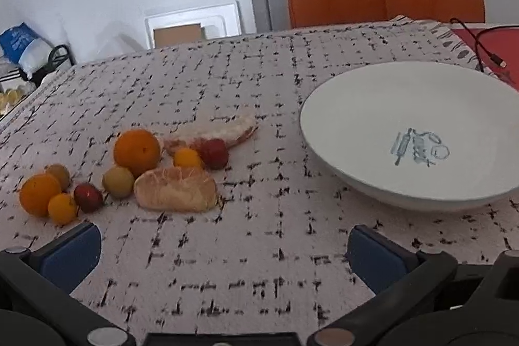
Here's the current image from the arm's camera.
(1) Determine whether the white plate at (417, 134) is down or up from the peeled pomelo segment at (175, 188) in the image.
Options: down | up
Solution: up
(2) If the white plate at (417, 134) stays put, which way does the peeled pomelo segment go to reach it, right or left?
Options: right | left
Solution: right
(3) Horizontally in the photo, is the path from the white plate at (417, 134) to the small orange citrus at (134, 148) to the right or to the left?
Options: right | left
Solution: left
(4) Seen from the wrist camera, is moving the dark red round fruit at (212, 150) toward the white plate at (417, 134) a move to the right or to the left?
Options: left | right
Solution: right
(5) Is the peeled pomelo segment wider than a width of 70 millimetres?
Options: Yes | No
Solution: No
